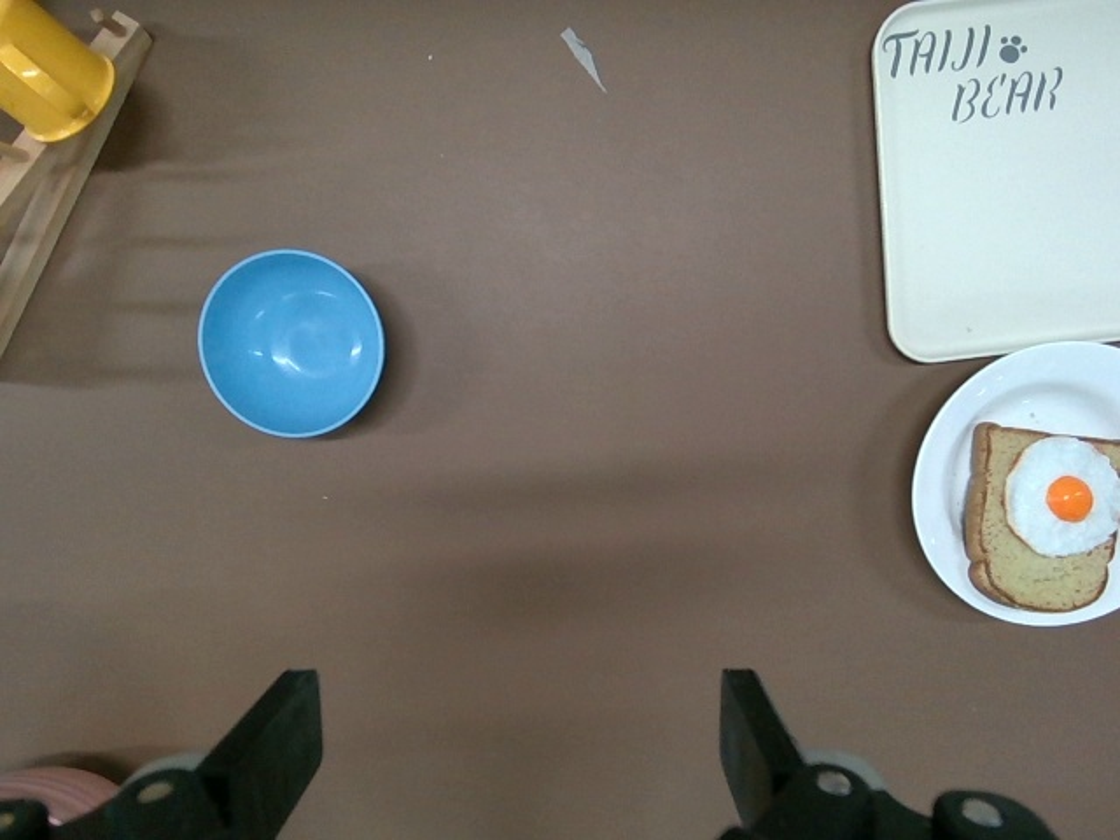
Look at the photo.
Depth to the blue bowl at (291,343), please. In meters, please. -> 0.523 meters.
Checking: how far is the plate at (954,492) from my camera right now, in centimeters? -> 53.6 centimeters.
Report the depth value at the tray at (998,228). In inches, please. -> 20.3 inches.
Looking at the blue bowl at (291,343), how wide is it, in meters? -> 0.136 meters.
